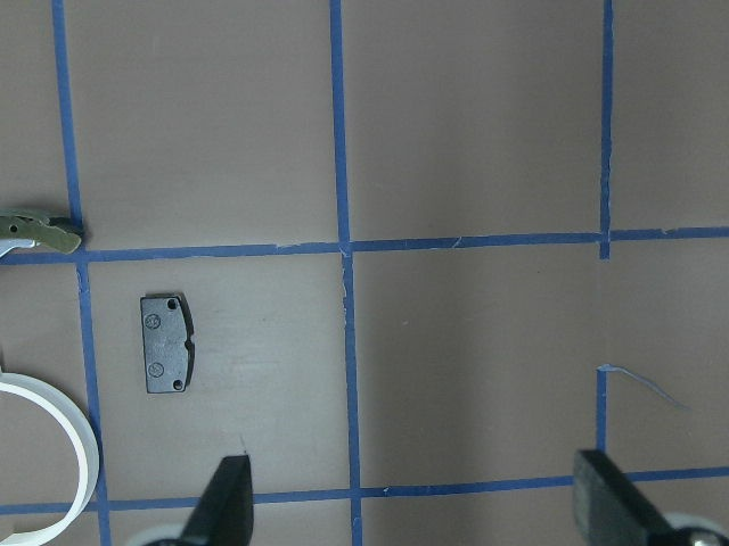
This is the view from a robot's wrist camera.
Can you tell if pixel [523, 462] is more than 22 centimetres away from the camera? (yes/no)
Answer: yes
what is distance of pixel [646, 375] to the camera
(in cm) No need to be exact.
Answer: 51 centimetres
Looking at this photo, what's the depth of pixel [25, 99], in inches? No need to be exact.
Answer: 18 inches
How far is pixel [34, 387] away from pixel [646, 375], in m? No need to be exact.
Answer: 0.57 metres
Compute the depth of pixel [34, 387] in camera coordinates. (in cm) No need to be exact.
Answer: 48 centimetres
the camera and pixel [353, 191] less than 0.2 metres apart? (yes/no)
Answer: no
